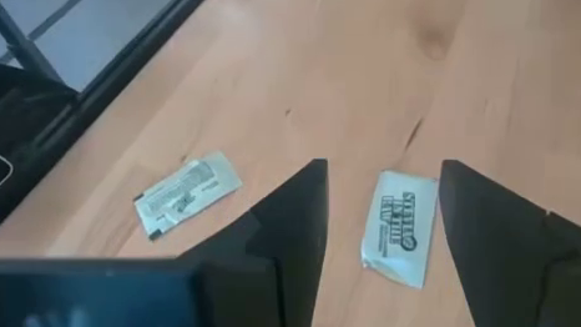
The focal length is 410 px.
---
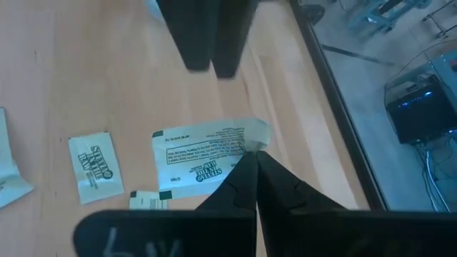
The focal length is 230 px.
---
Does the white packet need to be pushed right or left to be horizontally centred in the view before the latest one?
left
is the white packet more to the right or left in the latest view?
left
